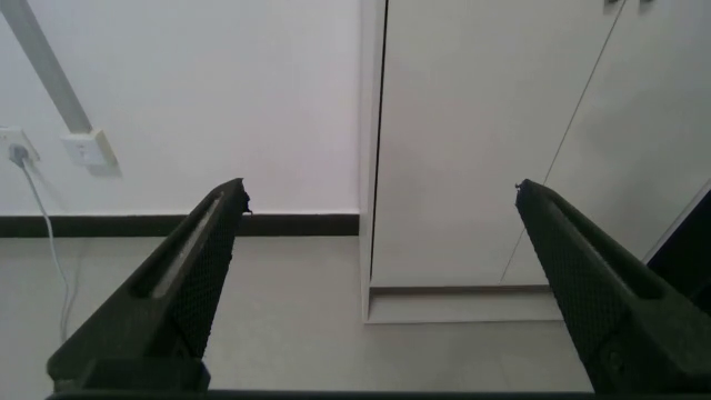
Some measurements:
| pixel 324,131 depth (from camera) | 66.5 cm |
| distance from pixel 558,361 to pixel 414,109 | 55.4 cm |
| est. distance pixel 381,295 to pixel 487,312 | 20.8 cm |
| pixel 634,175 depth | 44.9 cm |
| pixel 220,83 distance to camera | 60.4 cm |
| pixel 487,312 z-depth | 69.2 cm |
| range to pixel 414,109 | 38.1 cm |
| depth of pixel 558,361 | 63.8 cm |
